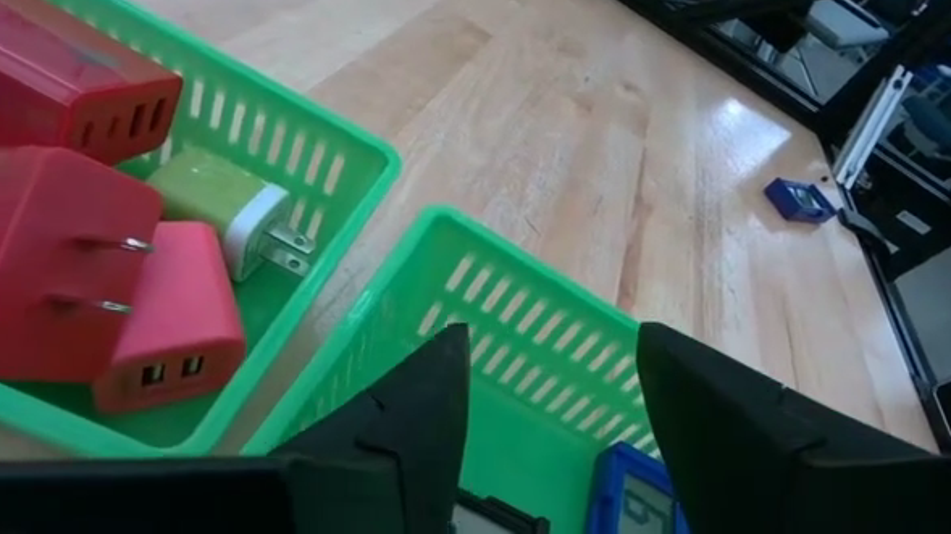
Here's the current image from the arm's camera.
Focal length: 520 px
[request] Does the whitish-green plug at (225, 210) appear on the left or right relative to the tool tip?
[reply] Left
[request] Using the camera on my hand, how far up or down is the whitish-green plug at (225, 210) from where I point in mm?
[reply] 12 mm up
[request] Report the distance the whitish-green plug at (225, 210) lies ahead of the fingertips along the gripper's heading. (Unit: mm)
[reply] 56 mm
